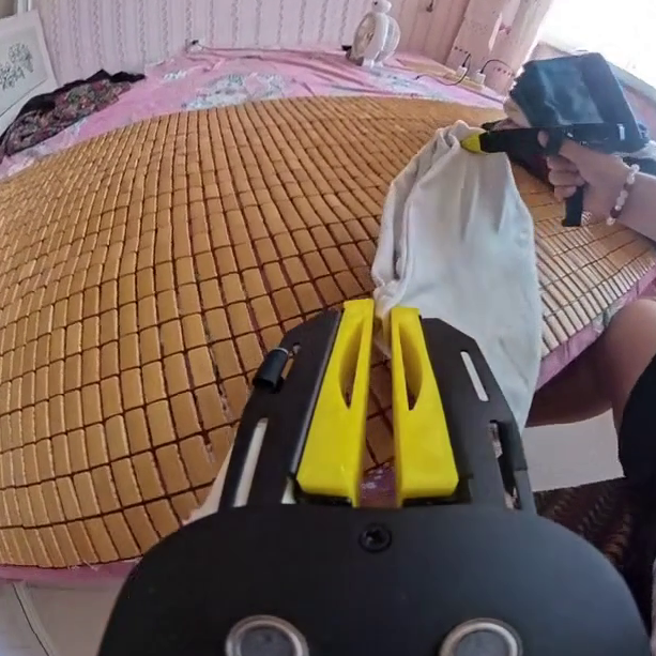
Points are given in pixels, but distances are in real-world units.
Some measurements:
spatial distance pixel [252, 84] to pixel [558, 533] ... 105.6 centimeters
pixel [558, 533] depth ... 4.0 centimeters
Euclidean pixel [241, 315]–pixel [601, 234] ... 66.2 centimeters
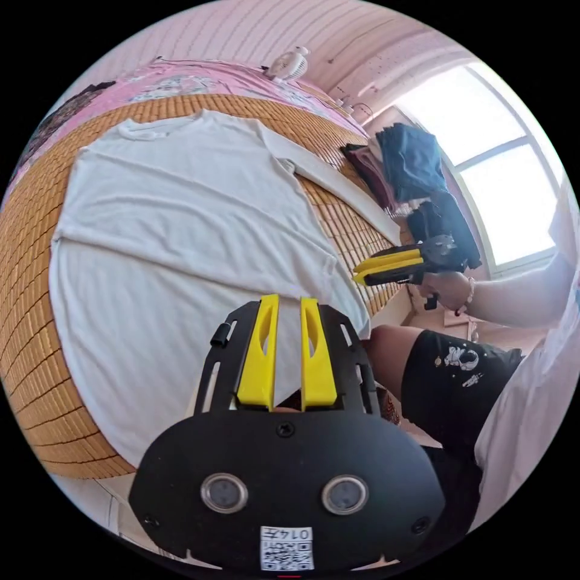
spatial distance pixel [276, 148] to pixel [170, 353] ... 43.5 centimeters
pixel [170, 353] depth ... 15.7 centimeters
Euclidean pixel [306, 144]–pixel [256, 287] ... 45.7 centimeters
